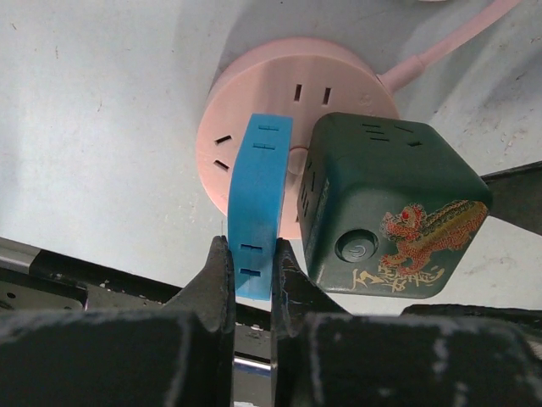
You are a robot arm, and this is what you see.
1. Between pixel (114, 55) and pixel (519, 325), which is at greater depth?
pixel (114, 55)
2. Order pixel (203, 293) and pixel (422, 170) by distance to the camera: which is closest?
pixel (203, 293)
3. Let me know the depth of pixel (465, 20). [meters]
0.170 m
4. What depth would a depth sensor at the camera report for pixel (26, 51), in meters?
0.172 m
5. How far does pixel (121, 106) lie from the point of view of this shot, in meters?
0.189 m
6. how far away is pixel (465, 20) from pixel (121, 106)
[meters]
0.173 m
